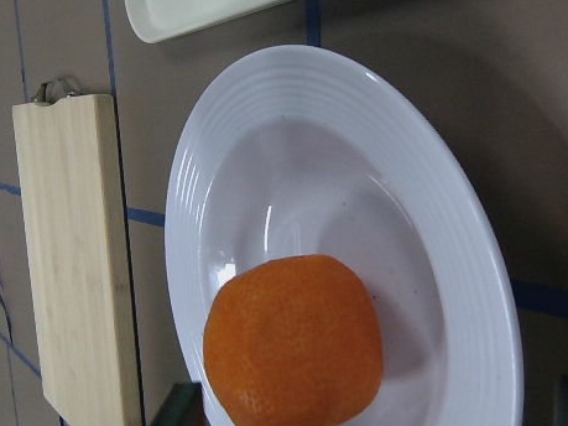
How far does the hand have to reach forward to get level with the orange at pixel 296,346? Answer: 4.5 centimetres
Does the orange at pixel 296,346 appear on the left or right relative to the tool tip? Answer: left
